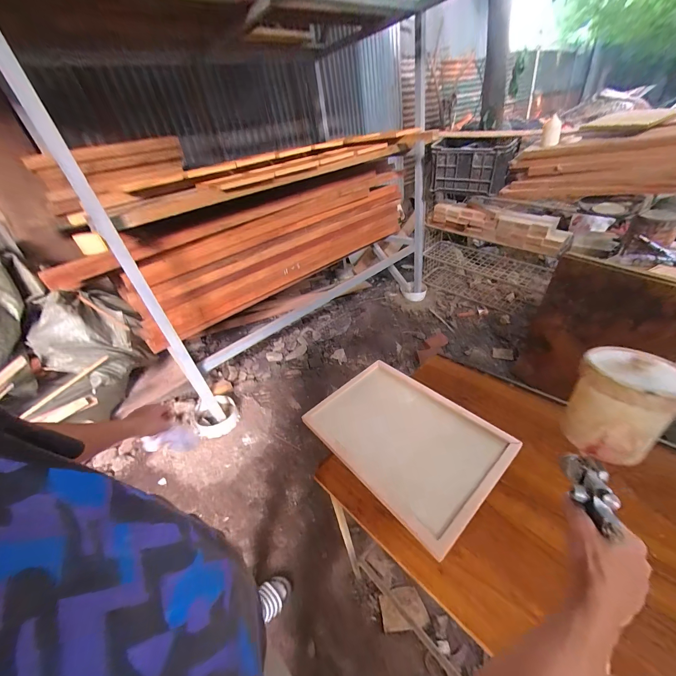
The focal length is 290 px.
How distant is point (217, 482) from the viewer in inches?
61.63

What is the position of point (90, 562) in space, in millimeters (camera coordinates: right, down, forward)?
(-202, 183, 234)

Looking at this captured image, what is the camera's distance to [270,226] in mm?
2021

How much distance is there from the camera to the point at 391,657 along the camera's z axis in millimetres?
978

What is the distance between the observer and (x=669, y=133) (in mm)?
1579

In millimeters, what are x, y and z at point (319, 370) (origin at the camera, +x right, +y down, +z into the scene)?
(-152, 265, 2305)

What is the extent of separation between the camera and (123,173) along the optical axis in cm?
196.3

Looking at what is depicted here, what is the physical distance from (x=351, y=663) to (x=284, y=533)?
53.5cm

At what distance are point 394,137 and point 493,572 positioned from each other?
271.7cm

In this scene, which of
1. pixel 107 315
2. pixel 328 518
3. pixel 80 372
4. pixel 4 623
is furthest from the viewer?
pixel 107 315

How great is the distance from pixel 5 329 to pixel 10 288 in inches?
9.59

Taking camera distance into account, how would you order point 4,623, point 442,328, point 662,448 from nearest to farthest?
point 4,623, point 662,448, point 442,328

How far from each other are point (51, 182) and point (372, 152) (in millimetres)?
2057

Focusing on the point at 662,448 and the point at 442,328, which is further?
the point at 442,328

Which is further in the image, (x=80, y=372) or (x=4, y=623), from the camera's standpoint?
(x=80, y=372)

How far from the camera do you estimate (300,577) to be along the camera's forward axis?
125.2 centimetres

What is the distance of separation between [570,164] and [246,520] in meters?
2.908

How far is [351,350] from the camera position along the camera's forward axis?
97.71 inches

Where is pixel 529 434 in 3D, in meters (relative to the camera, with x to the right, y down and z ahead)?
(0.503, 0.255, 0.752)

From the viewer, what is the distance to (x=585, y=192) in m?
1.927

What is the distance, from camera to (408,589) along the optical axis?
114.5cm

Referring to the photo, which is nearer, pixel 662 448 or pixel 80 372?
pixel 662 448

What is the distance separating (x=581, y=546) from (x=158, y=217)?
6.002ft
